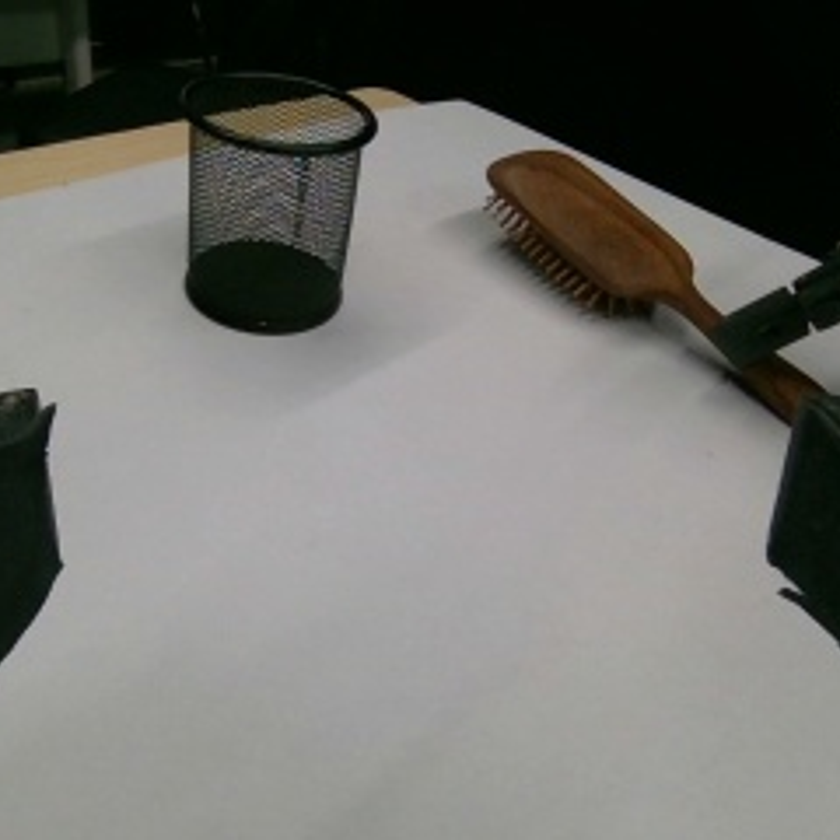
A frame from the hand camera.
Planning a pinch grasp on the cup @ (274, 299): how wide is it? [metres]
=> 0.074
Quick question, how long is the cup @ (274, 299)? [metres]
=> 0.126
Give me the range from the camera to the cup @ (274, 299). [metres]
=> 0.368
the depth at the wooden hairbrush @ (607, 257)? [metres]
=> 0.421
